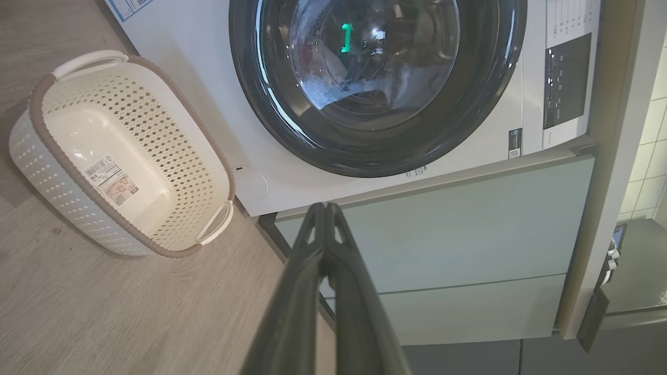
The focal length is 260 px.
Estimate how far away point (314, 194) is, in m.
0.66
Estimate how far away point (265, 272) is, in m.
0.82
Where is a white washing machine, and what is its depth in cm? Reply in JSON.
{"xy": [360, 97], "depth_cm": 51.0}
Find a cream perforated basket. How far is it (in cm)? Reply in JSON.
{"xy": [116, 154], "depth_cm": 46.6}
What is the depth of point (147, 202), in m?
0.50
